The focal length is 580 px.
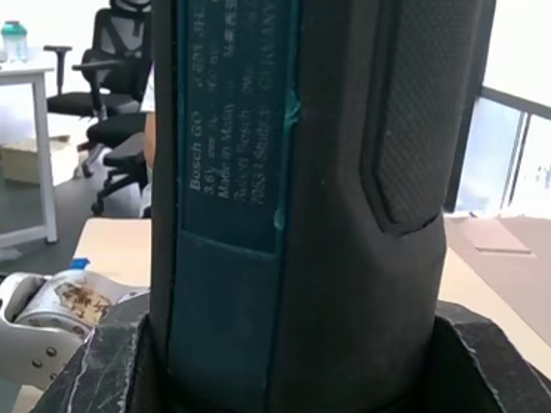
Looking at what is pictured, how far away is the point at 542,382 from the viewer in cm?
6.7

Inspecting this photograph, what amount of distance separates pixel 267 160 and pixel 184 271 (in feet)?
0.057

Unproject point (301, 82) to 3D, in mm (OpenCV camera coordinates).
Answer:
(2, -12, 58)

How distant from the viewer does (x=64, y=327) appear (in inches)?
11.14

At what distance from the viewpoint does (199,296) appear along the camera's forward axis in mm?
67

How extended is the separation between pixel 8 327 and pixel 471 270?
0.442 m

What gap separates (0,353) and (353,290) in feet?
0.912

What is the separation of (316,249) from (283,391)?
0.060ft

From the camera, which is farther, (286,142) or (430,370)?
(430,370)

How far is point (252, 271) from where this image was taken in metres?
0.063

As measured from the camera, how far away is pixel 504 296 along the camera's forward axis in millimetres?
532

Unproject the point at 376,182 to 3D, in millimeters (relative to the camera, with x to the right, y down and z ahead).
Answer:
(10, -2, 61)

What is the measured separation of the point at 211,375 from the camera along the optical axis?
70 millimetres

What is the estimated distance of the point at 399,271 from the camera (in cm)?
6.6

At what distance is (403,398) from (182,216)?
37 mm

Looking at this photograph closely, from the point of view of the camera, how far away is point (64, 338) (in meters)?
0.282

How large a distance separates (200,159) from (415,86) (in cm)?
2.3

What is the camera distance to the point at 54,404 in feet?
0.204

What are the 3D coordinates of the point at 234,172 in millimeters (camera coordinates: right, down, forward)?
(-4, -4, 62)
